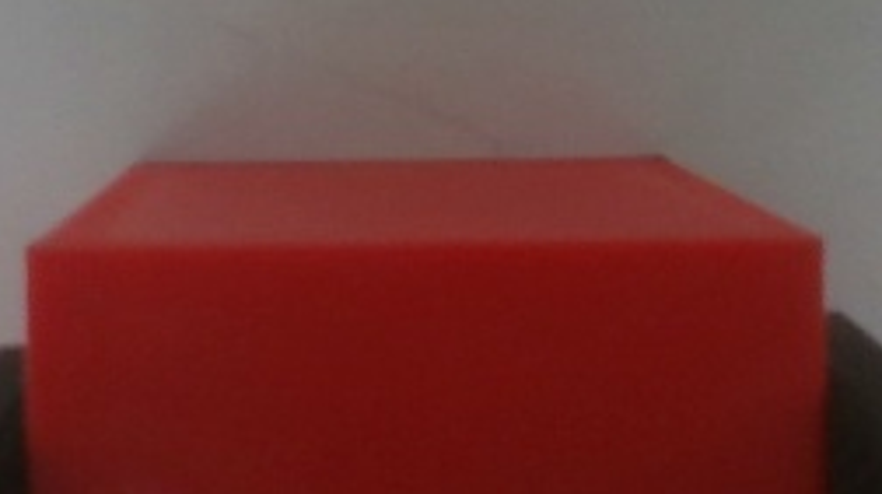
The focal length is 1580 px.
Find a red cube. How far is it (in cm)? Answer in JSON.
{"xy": [428, 383], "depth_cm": 10.2}
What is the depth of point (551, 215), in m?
0.116
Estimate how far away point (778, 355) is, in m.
0.105
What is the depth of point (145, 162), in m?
0.148
